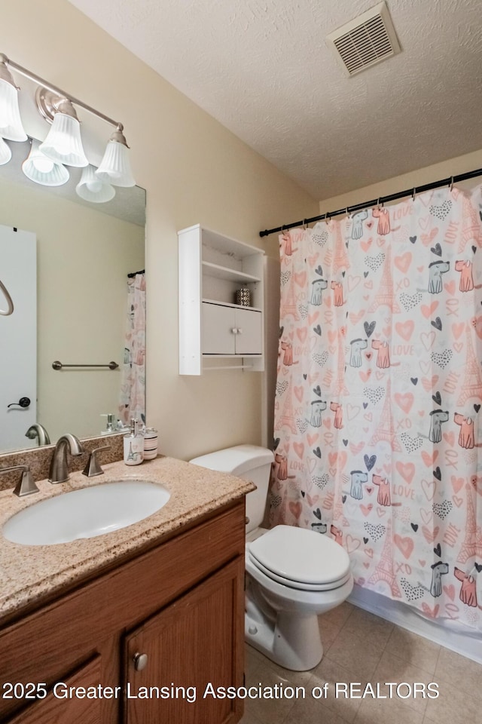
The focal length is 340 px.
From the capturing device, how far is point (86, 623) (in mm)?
655

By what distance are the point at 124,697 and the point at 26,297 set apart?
1070 millimetres

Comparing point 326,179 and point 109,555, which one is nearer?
point 109,555

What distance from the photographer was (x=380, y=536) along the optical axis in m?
1.59

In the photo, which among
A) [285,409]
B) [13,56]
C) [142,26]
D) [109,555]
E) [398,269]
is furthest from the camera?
[285,409]

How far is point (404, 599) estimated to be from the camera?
5.01 ft

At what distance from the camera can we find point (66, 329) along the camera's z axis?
3.77 ft

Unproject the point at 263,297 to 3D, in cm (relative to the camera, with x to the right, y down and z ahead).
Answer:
(13, -37, 191)

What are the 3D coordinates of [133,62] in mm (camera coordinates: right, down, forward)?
(-425, -1185, 1330)

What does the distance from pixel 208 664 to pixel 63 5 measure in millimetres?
2099

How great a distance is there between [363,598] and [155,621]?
1.42 m

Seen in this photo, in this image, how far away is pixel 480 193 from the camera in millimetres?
1398

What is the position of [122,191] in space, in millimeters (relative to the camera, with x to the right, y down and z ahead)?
(-455, -652, 1289)

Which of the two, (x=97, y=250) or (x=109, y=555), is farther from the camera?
(x=97, y=250)

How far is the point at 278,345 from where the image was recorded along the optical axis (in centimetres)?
209

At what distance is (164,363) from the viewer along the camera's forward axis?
144 centimetres

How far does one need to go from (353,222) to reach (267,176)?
2.23 feet

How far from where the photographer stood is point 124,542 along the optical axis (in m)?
0.71

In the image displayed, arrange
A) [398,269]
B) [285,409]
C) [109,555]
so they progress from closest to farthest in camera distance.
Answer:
[109,555]
[398,269]
[285,409]

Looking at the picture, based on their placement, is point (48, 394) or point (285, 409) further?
point (285, 409)

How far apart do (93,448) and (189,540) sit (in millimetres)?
528

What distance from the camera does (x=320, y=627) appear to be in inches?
63.1

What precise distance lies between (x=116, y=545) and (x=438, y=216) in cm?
169
